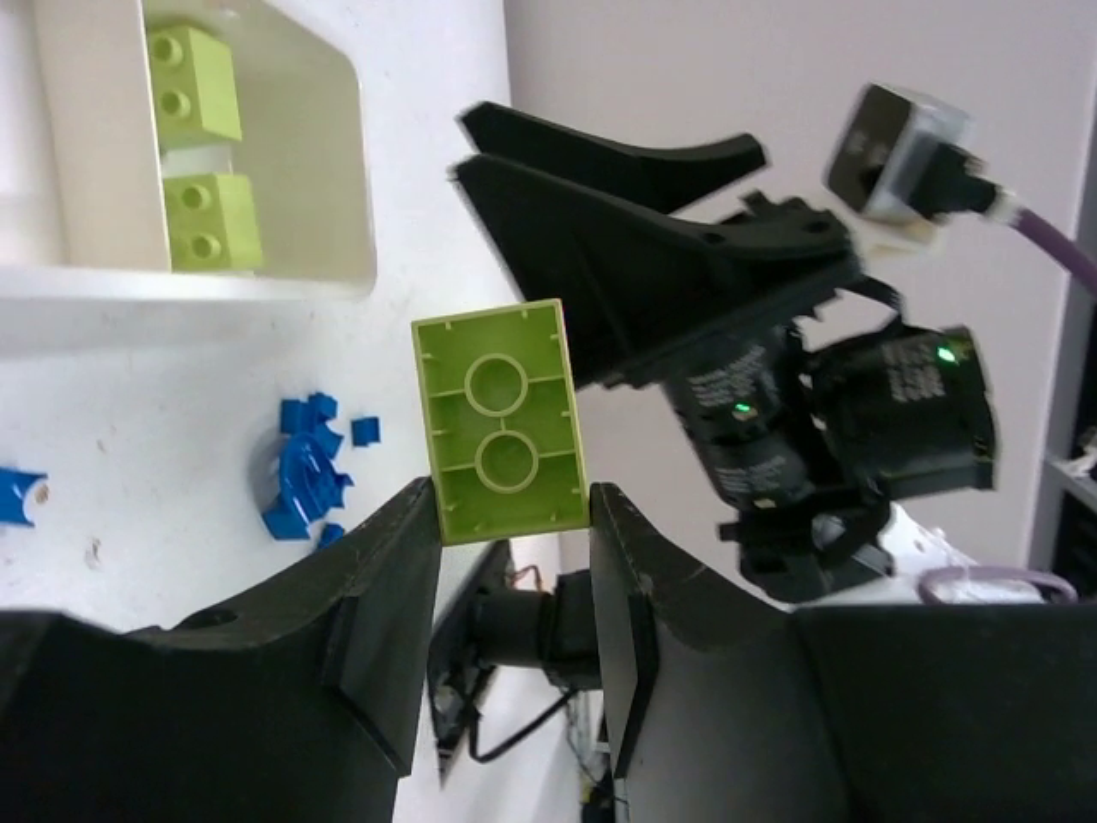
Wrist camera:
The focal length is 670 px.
(1) If the true camera distance of the yellow-green plastic brick near (497, 390) were mistakenly recorded as the distance of the yellow-green lego near (211, 206), would the recorded value for the yellow-green lego near (211, 206) be too low or too high?
Solution: Too low
(2) To put a marker next to the yellow-green plastic brick near (497, 390) on the side farthest from the yellow-green lego near (211, 206), should it go on the right or left of the yellow-green plastic brick near (497, 390) in the photo?
Solution: Right
(3) To approach the yellow-green plastic brick near (497, 390) from the side away from the yellow-green lego near (211, 206), do I come in from the left or right, in the camera view?
Solution: Right
(4) Someone ordered these by distance from the lens, farthest first: the yellow-green plastic brick near (497, 390), then the yellow-green lego near (211, 206). Is that wrong or correct?
Solution: Wrong
